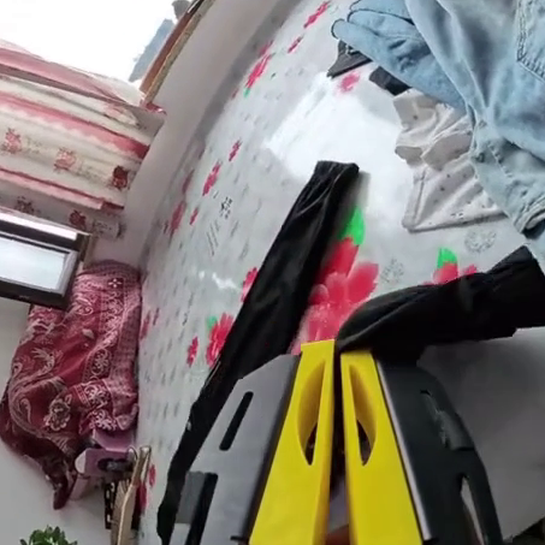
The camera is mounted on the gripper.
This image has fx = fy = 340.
1. So how far is the spot at pixel column 379, row 252 from the spot at pixel column 106, row 325? Measure in millimetres. Leave out the unit.
1555
2. Kindly provide the distance between the spot at pixel column 419, row 194 and the spot at pixel column 331, row 240. Measure in millimetres. Leave out the unit.
165
3. Need depth of the spot at pixel column 379, row 252 from the camera. Measure in millimetres. Leave out the unit.
414
4. Camera-to-spot at pixel column 331, row 240 range? Measure in millimetres. Leave out the unit.
512
5. What's the distance from my viewpoint to the spot at pixel column 63, row 440? Measure in millimetres. Leave out the unit.
1210
6. What's the range from the camera to the spot at pixel column 522, row 82? Measure in millimetres. Leave out the unit.
238
